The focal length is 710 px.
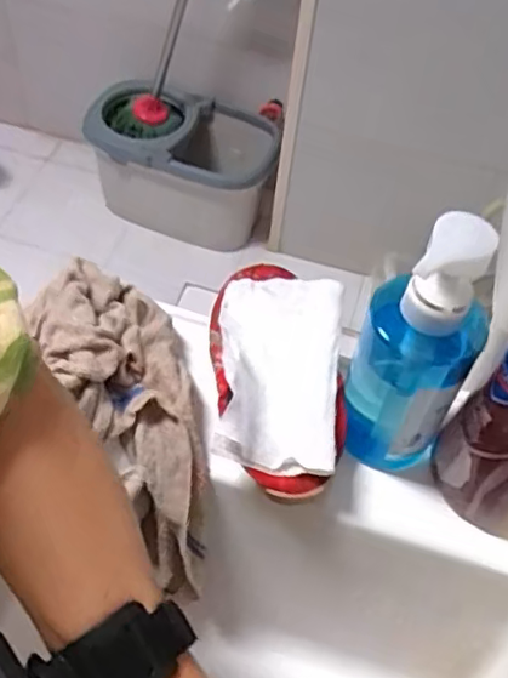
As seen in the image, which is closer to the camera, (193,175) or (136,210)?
(193,175)

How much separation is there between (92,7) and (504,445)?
153.5cm

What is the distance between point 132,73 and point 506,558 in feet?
4.904

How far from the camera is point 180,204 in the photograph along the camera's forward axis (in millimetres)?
1588

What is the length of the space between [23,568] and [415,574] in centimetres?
26.9

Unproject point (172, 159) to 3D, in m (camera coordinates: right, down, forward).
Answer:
(-0.174, -0.383, 1.517)

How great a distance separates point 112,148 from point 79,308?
3.744ft

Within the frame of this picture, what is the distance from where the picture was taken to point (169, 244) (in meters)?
1.751

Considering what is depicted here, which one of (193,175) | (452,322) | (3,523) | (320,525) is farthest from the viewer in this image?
(193,175)

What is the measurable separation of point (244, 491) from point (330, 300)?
0.144 metres

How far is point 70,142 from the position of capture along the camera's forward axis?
5.945 ft

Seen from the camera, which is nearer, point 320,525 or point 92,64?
point 320,525

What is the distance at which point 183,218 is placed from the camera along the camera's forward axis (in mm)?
1638

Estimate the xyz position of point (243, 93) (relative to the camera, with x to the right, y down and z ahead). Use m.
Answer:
(-0.026, -0.576, 1.677)

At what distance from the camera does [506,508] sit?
44.2 cm

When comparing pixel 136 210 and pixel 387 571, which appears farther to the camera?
pixel 136 210

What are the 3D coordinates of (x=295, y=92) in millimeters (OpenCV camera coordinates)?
(85, -510, 1482)

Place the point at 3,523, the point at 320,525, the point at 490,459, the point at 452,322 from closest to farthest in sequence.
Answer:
the point at 3,523, the point at 452,322, the point at 490,459, the point at 320,525

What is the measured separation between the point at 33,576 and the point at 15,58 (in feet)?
5.642

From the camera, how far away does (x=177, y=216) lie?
164.0 cm

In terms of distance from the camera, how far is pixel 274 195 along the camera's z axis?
169.1 centimetres

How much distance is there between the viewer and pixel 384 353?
0.421 m

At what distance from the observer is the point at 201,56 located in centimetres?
170.1
